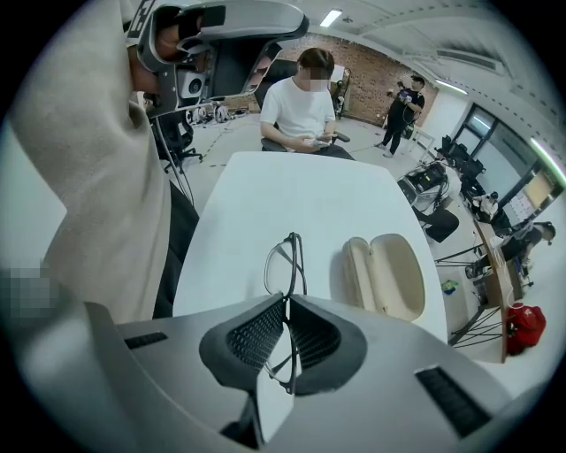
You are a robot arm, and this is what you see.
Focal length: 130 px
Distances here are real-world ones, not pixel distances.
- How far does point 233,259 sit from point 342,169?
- 16.6 in
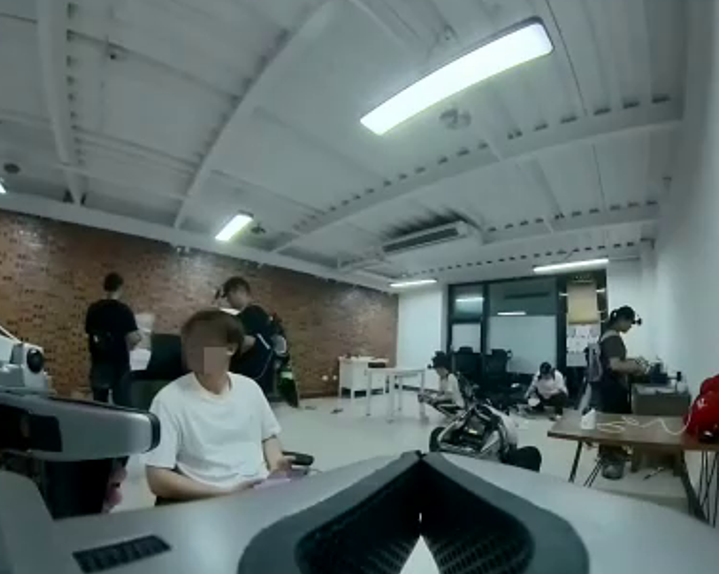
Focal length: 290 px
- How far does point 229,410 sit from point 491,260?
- 173.8 in
